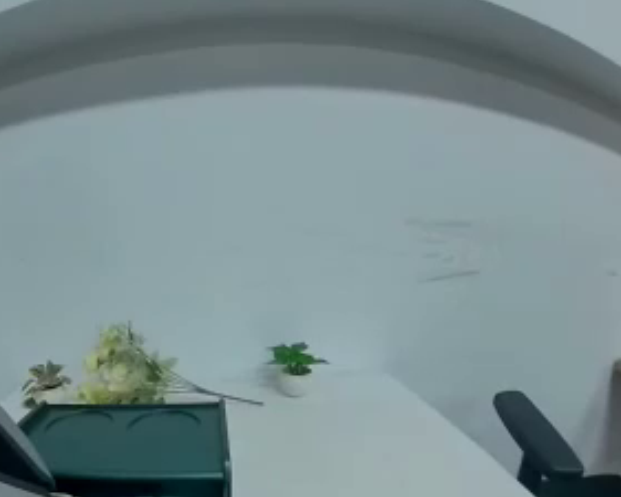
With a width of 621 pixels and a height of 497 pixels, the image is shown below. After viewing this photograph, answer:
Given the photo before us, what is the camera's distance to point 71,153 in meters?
0.549

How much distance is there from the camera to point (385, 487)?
0.336m

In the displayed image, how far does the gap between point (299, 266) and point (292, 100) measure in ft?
1.049

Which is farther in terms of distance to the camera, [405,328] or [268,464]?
[405,328]

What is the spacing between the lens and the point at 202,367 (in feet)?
2.000

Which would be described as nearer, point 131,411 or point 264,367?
point 131,411

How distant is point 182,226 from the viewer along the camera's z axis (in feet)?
1.990

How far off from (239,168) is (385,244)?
0.319 meters

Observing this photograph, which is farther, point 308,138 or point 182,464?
point 308,138

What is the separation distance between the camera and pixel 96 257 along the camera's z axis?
55.5 cm

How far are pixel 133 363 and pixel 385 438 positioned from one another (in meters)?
0.406

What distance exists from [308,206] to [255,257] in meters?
0.140

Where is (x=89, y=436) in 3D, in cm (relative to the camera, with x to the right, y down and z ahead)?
(-22.0, 19.4, 25.7)

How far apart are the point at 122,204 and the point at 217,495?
0.540 meters

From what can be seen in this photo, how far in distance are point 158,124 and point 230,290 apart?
0.349 meters

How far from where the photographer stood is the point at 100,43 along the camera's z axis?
1.881ft

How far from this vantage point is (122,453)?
23.9 centimetres

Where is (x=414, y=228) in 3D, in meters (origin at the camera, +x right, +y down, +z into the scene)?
(0.212, -0.043, 0.743)

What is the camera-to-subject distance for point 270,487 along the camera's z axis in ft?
1.032

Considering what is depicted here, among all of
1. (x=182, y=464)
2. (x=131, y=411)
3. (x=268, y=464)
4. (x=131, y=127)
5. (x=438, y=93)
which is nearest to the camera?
(x=182, y=464)

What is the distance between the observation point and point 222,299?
24.59 inches

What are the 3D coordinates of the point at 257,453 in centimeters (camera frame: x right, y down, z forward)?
(-5.1, 25.9, 37.9)

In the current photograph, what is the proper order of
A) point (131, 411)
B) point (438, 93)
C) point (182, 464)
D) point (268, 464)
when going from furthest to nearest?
point (438, 93)
point (268, 464)
point (131, 411)
point (182, 464)
